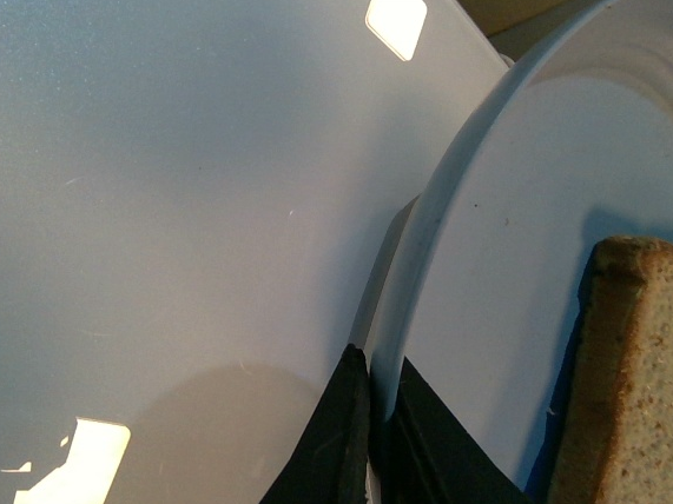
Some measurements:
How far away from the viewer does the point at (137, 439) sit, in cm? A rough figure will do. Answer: The point at (137, 439) sits about 31 cm away.
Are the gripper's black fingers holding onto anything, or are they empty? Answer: They are closed around the rim of the plate.
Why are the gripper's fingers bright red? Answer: They aren't red; they're black.
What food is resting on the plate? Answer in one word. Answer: Bread
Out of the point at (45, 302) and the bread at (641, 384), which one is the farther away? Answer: The point at (45, 302), I'd say.
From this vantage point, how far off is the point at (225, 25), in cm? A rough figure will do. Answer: Estimated at 36 cm.
